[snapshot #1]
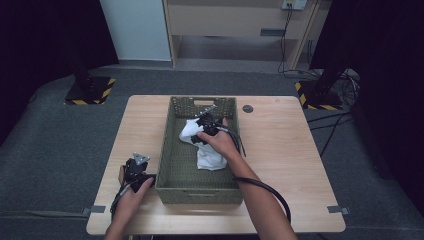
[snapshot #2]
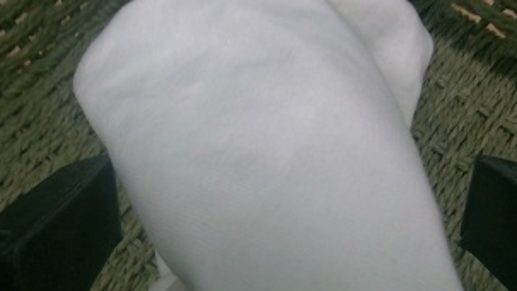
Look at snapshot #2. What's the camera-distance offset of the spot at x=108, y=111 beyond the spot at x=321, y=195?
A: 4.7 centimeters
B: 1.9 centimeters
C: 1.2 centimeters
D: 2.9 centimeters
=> D
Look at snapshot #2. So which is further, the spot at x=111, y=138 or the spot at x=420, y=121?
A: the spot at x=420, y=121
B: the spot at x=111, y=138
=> A
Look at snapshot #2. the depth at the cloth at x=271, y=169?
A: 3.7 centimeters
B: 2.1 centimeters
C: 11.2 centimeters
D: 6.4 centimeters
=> D
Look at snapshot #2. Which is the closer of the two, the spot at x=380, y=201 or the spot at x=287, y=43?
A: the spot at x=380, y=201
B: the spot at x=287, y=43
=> A
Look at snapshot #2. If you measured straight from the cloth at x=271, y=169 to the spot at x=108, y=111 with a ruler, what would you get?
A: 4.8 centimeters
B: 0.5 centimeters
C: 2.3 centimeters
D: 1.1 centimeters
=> A
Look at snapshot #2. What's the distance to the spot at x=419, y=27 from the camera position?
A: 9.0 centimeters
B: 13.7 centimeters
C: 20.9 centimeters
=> B
